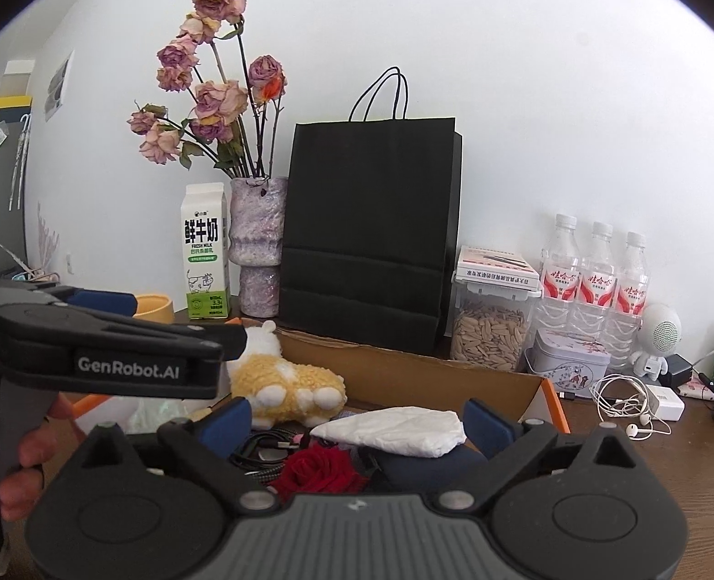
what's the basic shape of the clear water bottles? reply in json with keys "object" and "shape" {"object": "water bottles", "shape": "cylindrical"}
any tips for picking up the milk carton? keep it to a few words keep it upright, squeeze gently
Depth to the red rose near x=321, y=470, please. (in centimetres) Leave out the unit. 17.3
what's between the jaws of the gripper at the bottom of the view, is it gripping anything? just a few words nothing, the jaws are open
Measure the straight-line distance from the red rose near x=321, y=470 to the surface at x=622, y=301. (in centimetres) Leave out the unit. 46.7
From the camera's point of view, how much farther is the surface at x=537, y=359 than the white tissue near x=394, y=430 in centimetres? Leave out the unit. 19.4
